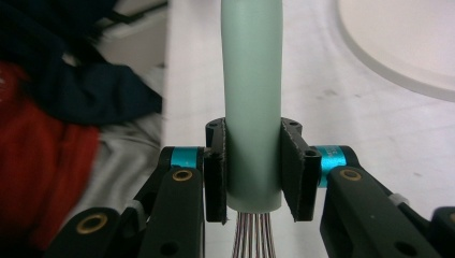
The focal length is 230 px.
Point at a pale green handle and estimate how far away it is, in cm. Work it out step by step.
Position in the image: (251, 17)
Endpoints: (225, 106), (279, 106)
Size in pixels = 279 − 225 = 54 px
Real size ≈ 1.9 cm
Distance = focal length × real size / size in pixels = 230 × 1.9 / 54 = 8.1 cm
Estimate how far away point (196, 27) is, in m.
0.285
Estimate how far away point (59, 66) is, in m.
0.380
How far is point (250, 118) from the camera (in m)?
0.078
